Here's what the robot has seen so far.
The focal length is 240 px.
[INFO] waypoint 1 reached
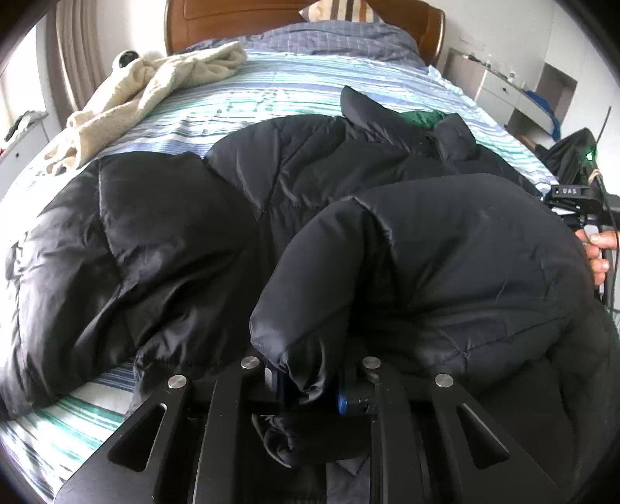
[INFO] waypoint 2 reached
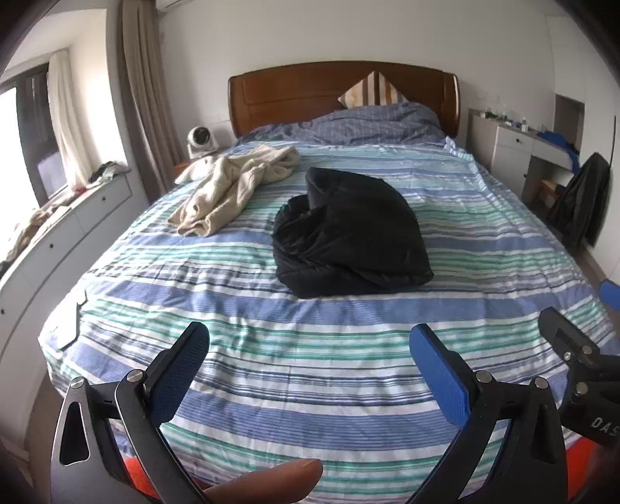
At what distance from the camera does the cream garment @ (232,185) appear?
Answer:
72.4 cm
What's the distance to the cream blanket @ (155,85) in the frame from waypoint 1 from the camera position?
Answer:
28.8 cm
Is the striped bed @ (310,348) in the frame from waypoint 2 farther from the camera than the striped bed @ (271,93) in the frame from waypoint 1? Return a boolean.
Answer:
false
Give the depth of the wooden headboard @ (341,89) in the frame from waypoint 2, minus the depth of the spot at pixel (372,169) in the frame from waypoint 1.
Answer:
114.6 cm
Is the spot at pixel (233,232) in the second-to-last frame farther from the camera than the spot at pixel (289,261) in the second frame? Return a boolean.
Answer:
false
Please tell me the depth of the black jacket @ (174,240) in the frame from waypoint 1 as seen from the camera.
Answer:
10.9 cm
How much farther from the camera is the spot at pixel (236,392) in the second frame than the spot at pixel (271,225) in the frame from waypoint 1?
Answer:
11.4 cm
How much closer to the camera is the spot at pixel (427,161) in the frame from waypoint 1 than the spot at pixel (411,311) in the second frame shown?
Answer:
10.6 cm
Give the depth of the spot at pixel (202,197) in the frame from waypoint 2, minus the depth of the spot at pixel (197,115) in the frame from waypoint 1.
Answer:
37.6 cm
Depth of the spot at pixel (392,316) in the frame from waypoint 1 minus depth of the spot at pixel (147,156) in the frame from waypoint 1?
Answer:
-3.2 cm
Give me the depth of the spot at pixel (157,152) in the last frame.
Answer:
161.9 cm
